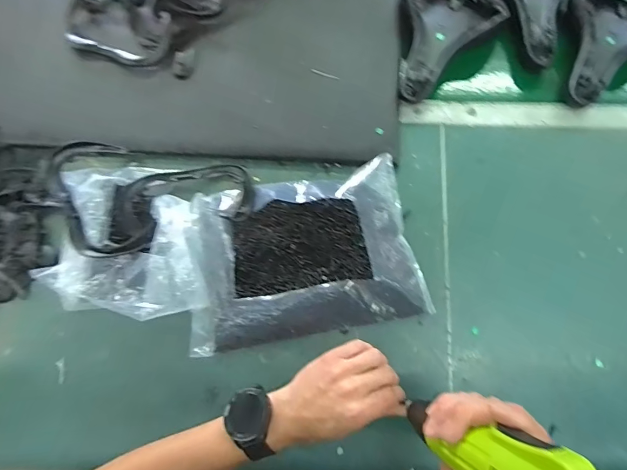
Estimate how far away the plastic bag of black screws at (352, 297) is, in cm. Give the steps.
Opposite edges: (189, 347), (432, 302)
Real size ≈ 34.0 cm
Size in the image = √((432 − 189)² + (347 − 302)²) = 247 px
Focal length ≈ 380 px
Depth = focal length × real size / size in the image = 380 × 34.0 / 247 = 52.3 cm
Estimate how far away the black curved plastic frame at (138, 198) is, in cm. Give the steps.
Opposite edges: (49, 178), (252, 210)
Real size ≈ 28.9 cm
Size in the image = √((252 − 49)² + (210 − 178)²) = 206 px
Depth = focal length × real size / size in the image = 380 × 28.9 / 206 = 53.3 cm
